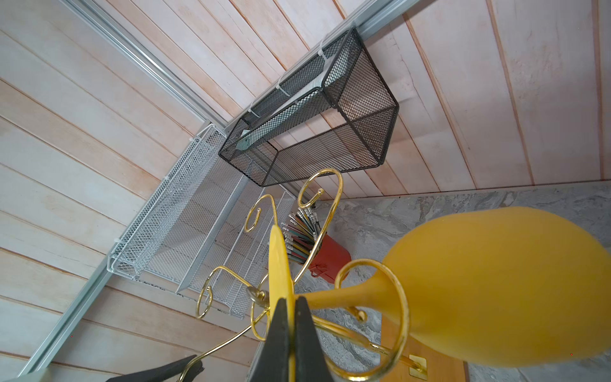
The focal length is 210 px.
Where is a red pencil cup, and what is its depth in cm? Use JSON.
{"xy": [332, 258], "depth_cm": 49.4}
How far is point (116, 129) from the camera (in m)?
0.499
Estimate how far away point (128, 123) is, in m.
0.513
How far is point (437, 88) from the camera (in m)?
0.329
